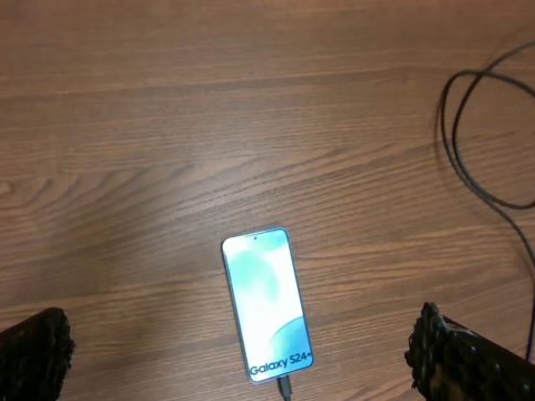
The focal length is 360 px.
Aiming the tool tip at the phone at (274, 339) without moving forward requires 3.0 cm to the right and 23.7 cm down.
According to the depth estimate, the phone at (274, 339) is 39.5 cm from the camera.
